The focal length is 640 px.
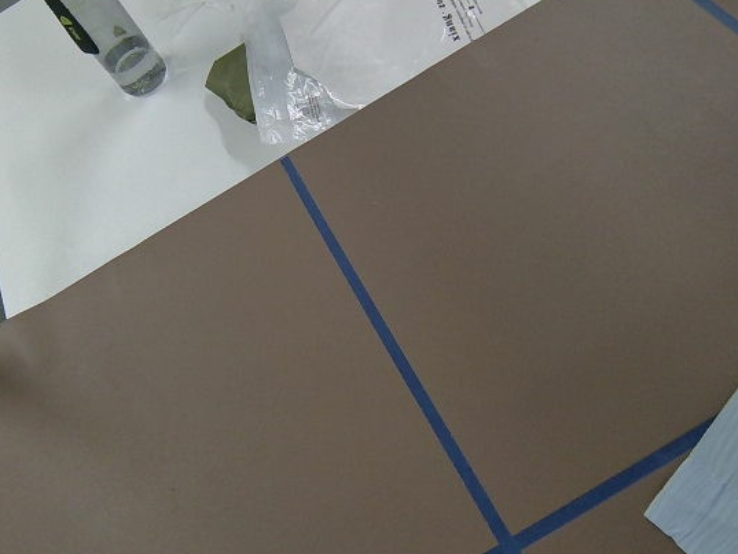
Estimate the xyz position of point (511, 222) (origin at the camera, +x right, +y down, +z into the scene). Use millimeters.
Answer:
(119, -46, 535)

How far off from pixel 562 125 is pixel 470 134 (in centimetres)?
8.0

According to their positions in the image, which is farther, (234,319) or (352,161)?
(352,161)

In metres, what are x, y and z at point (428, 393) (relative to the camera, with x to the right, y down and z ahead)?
(0.045, 0.089, 0.492)

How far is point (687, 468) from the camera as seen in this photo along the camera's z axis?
0.43 meters

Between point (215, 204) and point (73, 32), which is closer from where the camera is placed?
point (215, 204)

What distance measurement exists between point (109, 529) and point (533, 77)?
0.54 metres

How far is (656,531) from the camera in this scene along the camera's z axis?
16.46 inches

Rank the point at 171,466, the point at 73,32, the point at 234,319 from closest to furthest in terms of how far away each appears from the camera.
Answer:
the point at 171,466
the point at 234,319
the point at 73,32

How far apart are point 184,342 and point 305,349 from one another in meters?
0.12

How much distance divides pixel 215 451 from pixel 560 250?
0.32 meters

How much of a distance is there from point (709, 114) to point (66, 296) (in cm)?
60.5

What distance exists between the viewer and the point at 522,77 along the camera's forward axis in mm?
595

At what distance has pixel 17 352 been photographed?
60.6 centimetres

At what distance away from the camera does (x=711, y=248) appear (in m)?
0.48

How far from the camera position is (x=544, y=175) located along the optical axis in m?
0.55

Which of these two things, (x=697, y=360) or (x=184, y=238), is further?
(x=184, y=238)

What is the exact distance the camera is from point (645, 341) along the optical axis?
469 mm

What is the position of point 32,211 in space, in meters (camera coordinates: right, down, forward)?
(-0.440, -0.086, 0.825)

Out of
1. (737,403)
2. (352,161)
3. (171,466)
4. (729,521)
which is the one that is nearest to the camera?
(729,521)

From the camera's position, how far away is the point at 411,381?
49.9cm

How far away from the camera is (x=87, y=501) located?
20.64 inches

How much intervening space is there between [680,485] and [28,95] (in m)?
0.96
